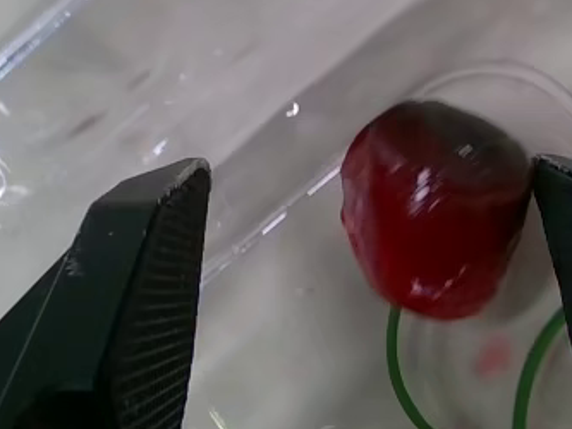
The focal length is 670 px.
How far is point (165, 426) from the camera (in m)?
0.07
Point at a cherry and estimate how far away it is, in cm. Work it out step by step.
Pixel: (435, 179)
Edges: (394, 304), (462, 111)
Size in the image = √((462 − 394)² + (304 − 111)²) = 205 px
Real size ≈ 3.3 cm
Distance from the camera = focal length × real size / size in the image = 670 × 3.3 / 205 = 10.8 cm
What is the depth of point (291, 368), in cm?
12.3
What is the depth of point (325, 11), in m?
0.13
